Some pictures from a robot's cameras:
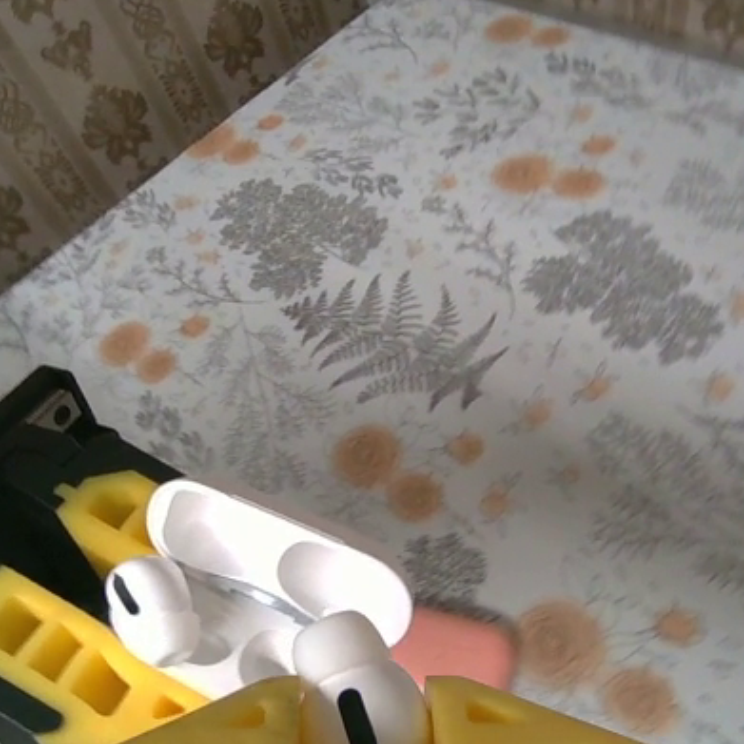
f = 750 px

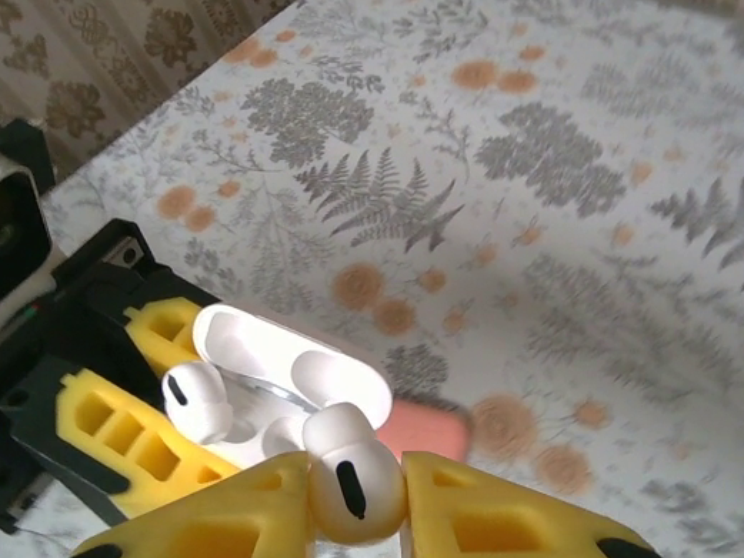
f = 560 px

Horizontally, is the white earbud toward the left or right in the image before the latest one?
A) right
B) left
B) left
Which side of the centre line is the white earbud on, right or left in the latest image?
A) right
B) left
B) left
